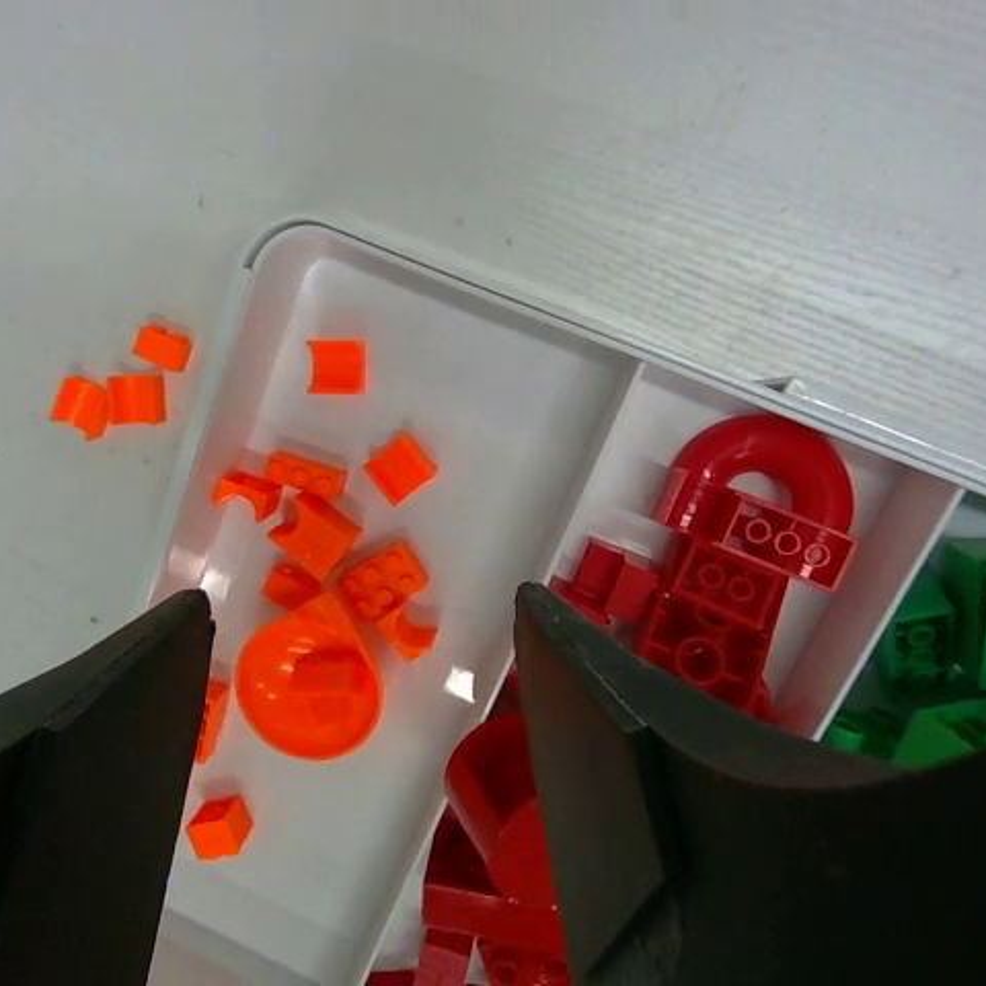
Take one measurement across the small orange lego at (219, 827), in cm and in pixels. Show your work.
True size ≈ 1.9 cm
Opposite edges: (213, 799), (226, 855)
Size in the image = √((226 − 213)² + (855 − 799)²) = 57 px
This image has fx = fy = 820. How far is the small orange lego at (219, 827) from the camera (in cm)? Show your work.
Depth = focal length × true size ÷ size in the image = 820 × 1.9 ÷ 57 = 27.3 cm
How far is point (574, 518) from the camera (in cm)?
23.6
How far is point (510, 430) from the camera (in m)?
0.241
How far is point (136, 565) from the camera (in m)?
0.281
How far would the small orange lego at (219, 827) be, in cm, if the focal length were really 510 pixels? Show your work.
Depth = focal length × true size ÷ size in the image = 510 × 1.9 ÷ 57 = 17.0 cm
